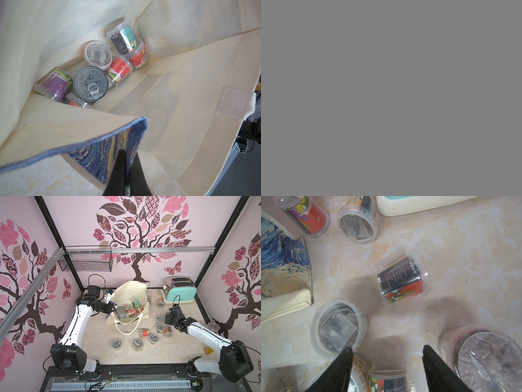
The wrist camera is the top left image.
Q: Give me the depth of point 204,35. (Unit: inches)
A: 8.5 in.
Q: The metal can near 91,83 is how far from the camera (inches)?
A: 9.0 in.
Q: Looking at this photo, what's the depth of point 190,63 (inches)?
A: 9.4 in.
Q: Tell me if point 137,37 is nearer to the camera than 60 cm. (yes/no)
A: Yes.
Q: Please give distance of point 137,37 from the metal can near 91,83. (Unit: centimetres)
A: 19.1 cm.
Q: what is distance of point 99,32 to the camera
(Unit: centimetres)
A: 25.0 cm.
